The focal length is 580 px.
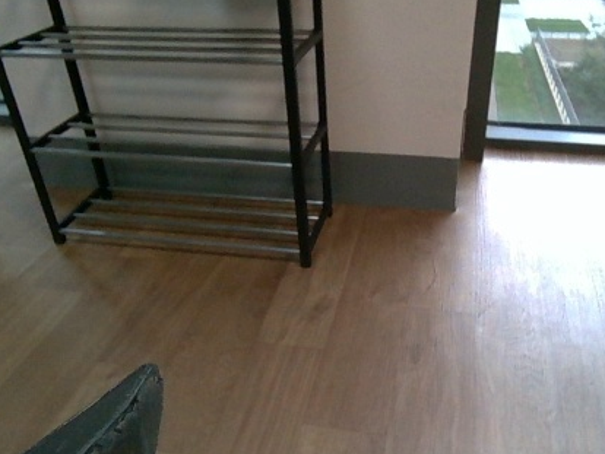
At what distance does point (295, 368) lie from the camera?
811 mm

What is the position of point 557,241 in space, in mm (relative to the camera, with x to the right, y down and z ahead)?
(469, 26, 1032)

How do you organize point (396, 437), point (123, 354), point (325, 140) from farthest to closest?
point (325, 140)
point (123, 354)
point (396, 437)

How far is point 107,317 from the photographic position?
36.90 inches

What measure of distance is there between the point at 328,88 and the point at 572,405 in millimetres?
660

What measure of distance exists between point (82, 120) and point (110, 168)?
0.358 feet

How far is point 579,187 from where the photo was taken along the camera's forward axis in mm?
1197

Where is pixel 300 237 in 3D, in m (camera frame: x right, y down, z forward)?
(-0.002, 0.018, 0.989)

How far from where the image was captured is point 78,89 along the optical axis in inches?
45.47

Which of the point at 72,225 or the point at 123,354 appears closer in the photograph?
the point at 123,354

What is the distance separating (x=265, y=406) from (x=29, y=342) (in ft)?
1.280

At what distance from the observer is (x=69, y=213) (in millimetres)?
1182

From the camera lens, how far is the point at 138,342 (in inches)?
34.84

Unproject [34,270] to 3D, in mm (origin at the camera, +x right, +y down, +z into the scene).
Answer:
(-469, 78, 1063)

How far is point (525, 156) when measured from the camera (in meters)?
1.337

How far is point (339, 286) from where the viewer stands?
965mm

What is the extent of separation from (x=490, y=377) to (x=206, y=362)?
0.398 meters

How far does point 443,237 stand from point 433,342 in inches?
11.32

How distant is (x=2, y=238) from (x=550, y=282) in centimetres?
101.1

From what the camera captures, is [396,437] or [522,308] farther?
[522,308]

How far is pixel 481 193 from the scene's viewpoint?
47.21 inches

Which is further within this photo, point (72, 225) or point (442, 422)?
point (72, 225)

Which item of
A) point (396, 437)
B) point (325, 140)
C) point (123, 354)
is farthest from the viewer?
point (325, 140)
